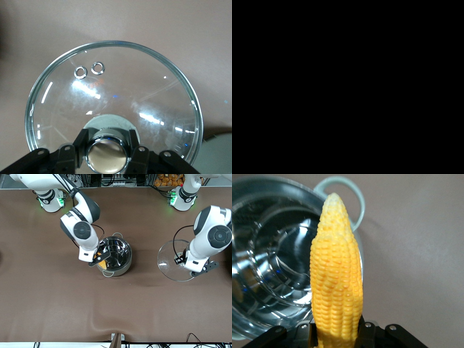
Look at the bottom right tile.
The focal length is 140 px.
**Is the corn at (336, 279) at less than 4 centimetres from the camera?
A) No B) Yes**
A) No

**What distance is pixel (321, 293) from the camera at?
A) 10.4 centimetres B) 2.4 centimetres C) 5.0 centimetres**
A) 10.4 centimetres

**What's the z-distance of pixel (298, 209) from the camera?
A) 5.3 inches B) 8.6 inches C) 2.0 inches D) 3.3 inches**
B) 8.6 inches

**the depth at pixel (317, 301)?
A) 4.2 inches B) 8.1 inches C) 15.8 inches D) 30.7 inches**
A) 4.2 inches

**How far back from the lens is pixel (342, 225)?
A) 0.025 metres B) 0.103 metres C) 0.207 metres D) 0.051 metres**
B) 0.103 metres

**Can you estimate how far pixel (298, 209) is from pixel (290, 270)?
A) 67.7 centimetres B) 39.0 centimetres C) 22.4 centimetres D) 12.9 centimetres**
D) 12.9 centimetres

